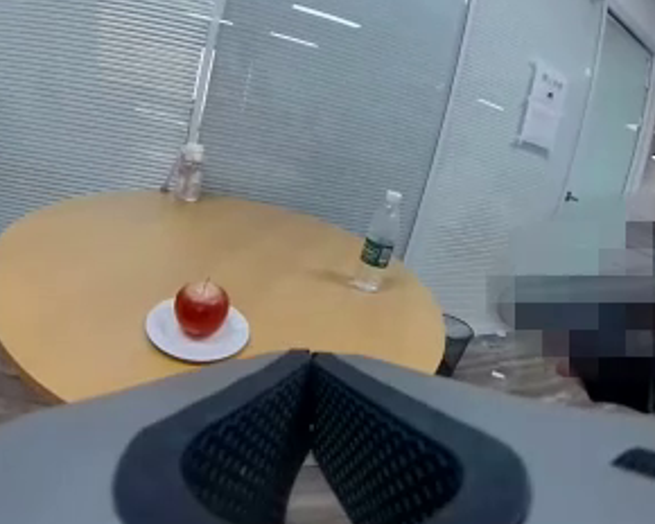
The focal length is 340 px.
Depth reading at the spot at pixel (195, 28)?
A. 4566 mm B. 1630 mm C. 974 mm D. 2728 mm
C
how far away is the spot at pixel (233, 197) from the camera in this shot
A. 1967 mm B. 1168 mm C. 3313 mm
B
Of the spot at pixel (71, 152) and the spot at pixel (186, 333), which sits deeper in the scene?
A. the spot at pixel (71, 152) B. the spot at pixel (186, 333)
A
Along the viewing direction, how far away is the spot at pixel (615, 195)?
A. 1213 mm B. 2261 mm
B
